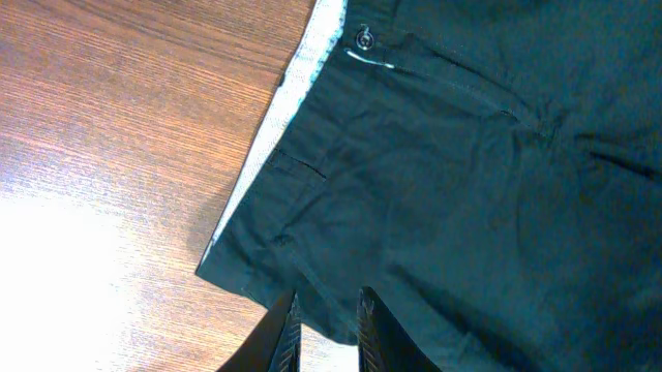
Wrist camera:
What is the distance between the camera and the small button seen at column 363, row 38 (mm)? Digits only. 286
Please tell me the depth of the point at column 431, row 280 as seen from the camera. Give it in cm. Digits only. 31.6
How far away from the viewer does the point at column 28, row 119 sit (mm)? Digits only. 258
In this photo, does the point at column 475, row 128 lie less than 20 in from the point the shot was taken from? yes
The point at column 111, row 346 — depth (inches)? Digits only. 11.2
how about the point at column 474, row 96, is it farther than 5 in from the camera yes
